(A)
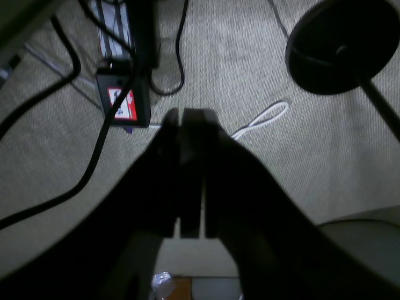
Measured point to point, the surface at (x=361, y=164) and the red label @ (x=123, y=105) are 29 inches apart.
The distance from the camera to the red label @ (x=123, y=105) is 25 inches.
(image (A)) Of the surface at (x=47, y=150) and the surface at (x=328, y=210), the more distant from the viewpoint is the surface at (x=328, y=210).
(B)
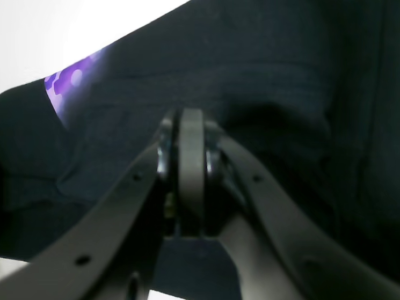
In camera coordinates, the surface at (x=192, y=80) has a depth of 7 inches.
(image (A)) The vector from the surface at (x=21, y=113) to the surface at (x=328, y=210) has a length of 41 inches.
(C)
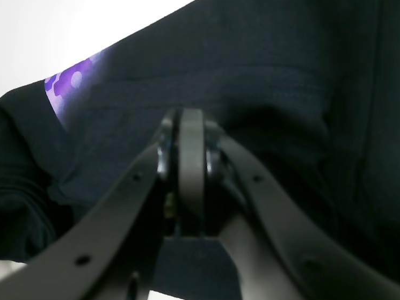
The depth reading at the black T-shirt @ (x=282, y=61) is 6 inches.
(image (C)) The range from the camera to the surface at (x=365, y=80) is 6 inches.
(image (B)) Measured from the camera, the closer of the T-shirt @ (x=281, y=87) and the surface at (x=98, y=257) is the surface at (x=98, y=257).
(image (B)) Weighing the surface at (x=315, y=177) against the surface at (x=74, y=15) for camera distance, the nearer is the surface at (x=315, y=177).
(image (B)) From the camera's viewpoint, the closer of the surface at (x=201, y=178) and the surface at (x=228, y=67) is the surface at (x=201, y=178).
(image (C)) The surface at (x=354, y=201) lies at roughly 6 inches from the camera.
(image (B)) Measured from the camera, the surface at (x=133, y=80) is 8 inches away.
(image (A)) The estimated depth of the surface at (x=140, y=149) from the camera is 34 inches.
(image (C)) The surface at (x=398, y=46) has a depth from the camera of 6 inches.
